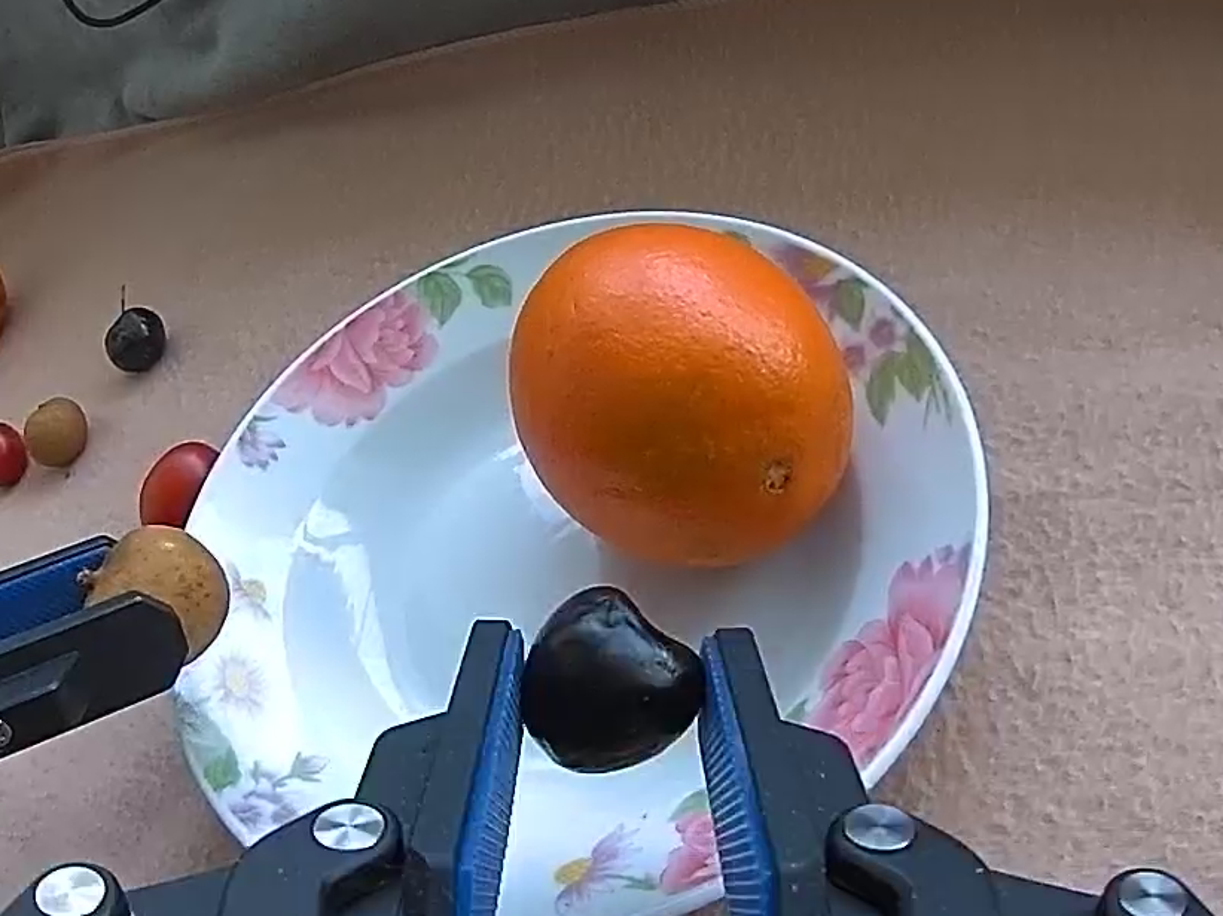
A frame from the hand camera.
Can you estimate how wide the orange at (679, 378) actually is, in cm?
6.4 cm.
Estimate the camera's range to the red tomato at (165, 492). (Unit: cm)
23.8 cm.
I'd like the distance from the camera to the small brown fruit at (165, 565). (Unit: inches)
6.1 in.
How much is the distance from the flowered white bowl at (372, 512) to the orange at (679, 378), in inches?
4.1 in.
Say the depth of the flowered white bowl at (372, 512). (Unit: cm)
22.7 cm.
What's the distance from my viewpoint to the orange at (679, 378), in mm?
155 mm.
